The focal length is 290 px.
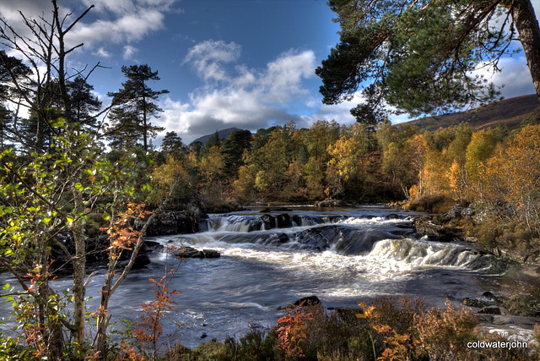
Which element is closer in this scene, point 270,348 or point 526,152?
point 270,348

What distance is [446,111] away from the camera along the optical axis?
8.22 meters

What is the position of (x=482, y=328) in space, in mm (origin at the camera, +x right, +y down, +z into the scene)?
(3995, 2780, 5508)

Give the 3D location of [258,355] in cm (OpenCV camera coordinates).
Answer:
(-19, 296, 496)

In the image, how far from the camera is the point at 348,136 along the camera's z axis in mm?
64062

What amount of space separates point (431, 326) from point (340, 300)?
5.28 m

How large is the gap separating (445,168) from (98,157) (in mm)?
41043

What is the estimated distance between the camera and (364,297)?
9531 millimetres

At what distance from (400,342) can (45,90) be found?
20.3 ft

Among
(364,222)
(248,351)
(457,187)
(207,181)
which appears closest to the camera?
(248,351)

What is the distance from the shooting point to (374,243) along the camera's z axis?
16.5m

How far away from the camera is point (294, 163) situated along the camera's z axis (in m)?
54.8

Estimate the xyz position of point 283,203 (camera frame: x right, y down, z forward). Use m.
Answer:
(2.26, 3.70, 47.53)

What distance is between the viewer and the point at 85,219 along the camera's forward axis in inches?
107

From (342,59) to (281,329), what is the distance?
7.96 metres

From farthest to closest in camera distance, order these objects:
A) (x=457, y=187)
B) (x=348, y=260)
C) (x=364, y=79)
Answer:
(x=457, y=187) → (x=348, y=260) → (x=364, y=79)

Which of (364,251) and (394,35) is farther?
(364,251)

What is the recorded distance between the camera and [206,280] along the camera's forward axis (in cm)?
1255

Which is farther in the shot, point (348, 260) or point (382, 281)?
point (348, 260)

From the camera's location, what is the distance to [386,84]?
8.09 m

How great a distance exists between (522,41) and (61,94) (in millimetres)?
8801

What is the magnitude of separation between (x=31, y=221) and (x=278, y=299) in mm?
8097

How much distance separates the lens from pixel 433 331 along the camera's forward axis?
421 centimetres
